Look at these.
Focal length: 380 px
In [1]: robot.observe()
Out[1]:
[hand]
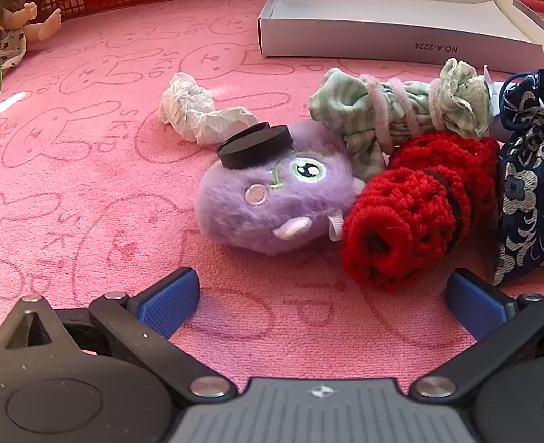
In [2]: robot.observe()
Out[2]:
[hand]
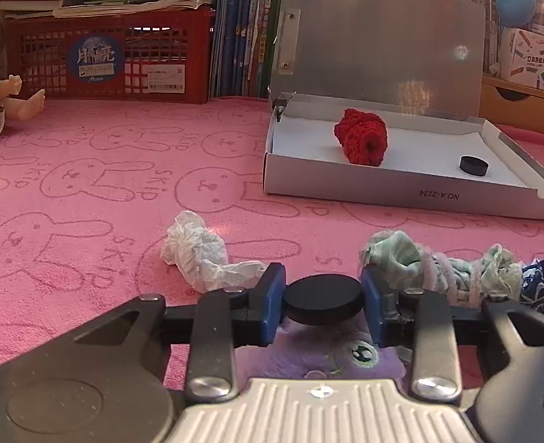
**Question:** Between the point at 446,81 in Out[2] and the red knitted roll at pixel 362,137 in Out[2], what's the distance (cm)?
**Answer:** Roughly 25.8 centimeters

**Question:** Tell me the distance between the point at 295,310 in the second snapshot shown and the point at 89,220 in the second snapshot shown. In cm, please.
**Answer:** Roughly 20.4 centimeters

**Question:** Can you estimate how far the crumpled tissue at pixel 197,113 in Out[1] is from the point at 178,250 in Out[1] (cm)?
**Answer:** Roughly 8.9 centimeters

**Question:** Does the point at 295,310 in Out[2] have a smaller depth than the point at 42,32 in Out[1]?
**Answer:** Yes

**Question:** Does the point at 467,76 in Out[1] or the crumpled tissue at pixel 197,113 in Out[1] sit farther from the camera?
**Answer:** The crumpled tissue at pixel 197,113 in Out[1]

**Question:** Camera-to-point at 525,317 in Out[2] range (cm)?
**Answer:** Roughly 7.9 centimeters

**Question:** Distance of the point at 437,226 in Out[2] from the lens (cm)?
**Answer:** Roughly 29.2 centimeters

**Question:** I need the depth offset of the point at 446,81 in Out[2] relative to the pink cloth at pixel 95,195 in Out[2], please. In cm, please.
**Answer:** Roughly 19.6 centimeters

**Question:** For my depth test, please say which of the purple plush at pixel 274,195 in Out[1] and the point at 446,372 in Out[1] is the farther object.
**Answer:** The purple plush at pixel 274,195 in Out[1]

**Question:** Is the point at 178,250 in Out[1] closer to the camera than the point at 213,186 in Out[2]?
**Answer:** Yes

